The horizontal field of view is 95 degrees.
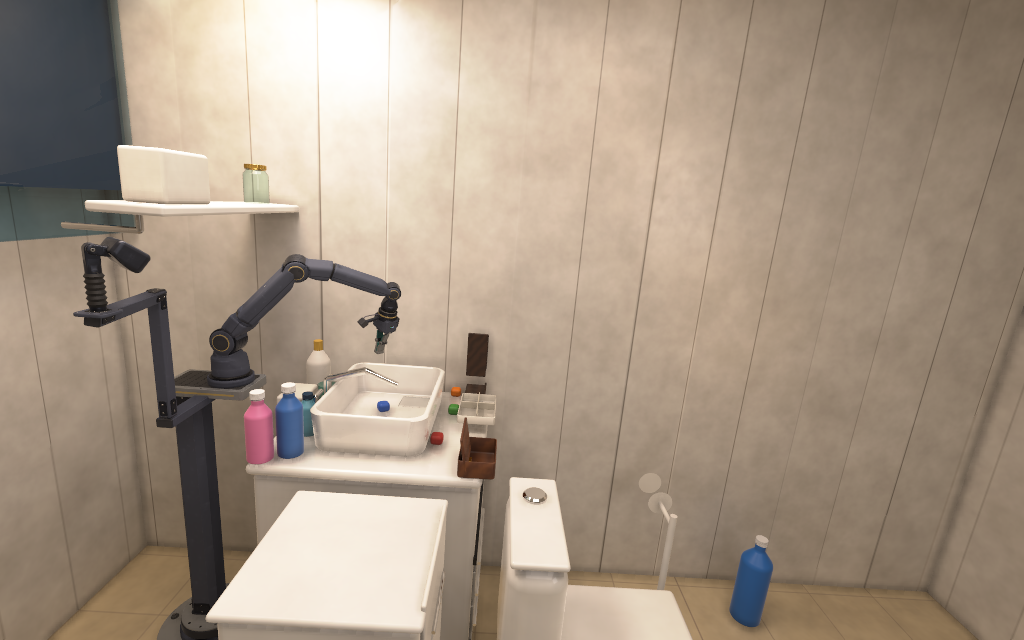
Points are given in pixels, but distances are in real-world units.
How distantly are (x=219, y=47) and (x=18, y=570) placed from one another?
186.9cm

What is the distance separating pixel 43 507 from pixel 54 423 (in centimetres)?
28.4

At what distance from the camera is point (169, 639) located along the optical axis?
165.4cm

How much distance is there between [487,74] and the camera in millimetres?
1684

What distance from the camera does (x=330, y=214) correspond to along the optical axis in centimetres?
179.3

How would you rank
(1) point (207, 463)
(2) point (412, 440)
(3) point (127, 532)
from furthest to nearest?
1. (3) point (127, 532)
2. (1) point (207, 463)
3. (2) point (412, 440)

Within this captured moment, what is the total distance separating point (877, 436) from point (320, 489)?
2225 mm

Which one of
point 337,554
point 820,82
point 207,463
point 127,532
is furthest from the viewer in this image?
point 127,532

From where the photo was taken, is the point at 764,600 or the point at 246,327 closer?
the point at 246,327

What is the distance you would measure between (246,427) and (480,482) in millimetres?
674

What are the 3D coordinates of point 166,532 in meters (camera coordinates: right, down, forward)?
(-1.542, 0.948, 2.113)

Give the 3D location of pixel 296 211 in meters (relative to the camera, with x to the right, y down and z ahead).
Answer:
(-0.806, -0.406, 1.771)

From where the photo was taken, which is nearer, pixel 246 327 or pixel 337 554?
pixel 337 554

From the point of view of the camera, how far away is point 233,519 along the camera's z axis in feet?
6.890

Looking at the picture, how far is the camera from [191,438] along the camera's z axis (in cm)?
152.2

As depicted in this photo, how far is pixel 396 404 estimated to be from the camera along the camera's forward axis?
1.780 metres

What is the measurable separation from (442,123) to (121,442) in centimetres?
182.6

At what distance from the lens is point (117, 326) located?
1874mm

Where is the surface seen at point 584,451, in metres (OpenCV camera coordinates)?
(0.312, 0.566, 2.037)

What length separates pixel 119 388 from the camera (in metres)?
1.907

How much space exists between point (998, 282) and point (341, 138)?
2608 mm

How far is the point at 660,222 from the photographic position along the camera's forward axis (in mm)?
1811

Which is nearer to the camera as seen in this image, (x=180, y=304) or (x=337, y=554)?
(x=337, y=554)
